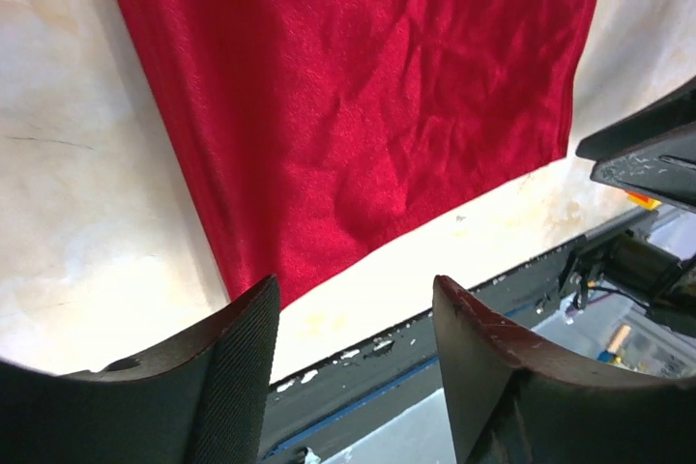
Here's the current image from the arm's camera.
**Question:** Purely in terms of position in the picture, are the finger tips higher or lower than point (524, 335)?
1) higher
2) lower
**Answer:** 1

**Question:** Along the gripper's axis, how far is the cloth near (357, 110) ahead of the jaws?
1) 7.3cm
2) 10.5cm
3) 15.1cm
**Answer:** 1

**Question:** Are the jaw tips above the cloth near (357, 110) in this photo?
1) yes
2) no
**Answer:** 2

